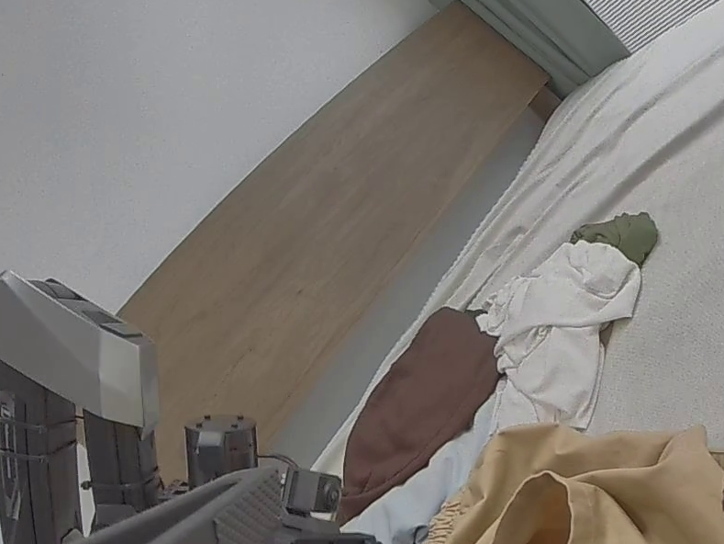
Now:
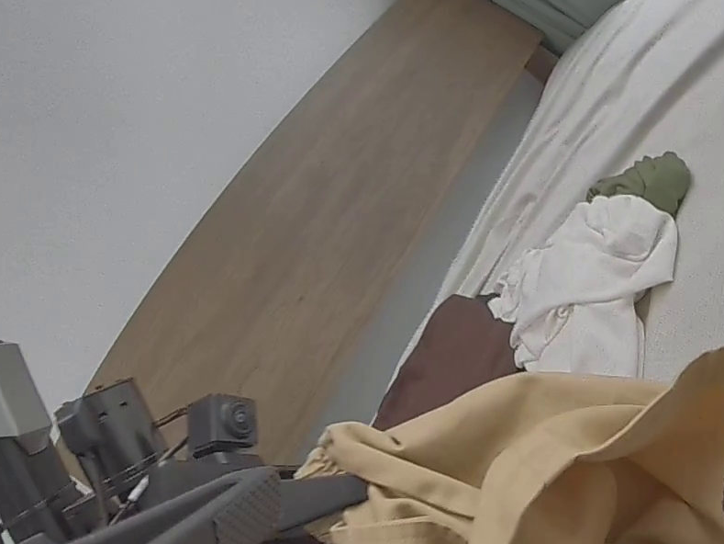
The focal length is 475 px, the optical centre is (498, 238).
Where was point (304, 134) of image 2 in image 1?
[320, 141]
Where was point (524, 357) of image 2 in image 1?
[505, 365]
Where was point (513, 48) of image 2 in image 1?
[520, 86]
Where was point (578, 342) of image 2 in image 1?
[552, 356]
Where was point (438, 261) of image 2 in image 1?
[429, 274]
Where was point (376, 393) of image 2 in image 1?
[365, 385]
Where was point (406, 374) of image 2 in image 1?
[396, 371]
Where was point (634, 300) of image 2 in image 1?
[599, 328]
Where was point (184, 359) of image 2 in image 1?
[185, 333]
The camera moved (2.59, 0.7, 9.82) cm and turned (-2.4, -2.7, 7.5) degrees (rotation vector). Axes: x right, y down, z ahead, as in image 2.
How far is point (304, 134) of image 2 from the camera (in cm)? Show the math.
Match in image 1: (320, 141)
Lens distortion: too large to triangulate
Depth ≈ 98.0 cm
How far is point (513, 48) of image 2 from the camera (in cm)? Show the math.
Match in image 1: (520, 86)
Lens distortion: too large to triangulate
Depth ≈ 128.3 cm
